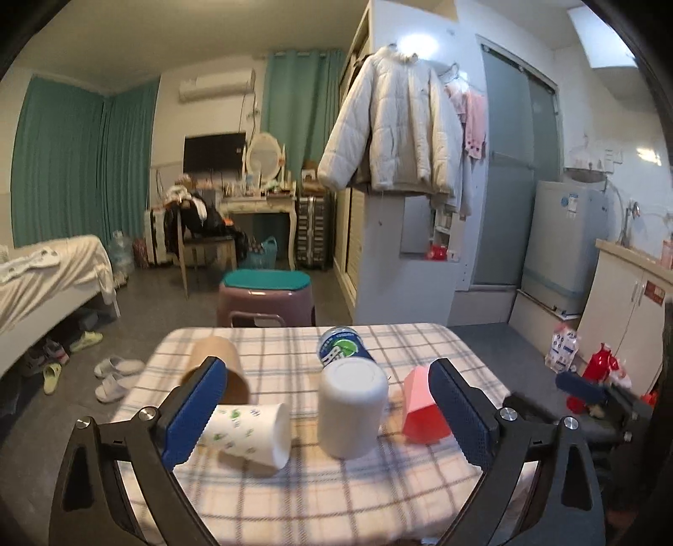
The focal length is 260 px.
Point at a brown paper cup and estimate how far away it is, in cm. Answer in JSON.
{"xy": [237, 393], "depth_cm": 29.4}
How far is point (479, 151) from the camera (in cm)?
107.8
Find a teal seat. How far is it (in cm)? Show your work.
Position in the image: (251, 279)
Edge pixels: (223, 278), (310, 280)
Size in pixels = √((310 − 223)² + (280 − 278)²) = 87 px
Actual size ≈ 31.4 cm
Depth = focal length × actual size / size in pixels = 260 × 31.4 / 87 = 93.8 cm
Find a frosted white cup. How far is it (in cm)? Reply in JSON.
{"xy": [253, 433], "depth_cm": 20.7}
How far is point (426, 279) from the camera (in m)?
1.391
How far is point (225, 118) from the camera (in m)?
2.252
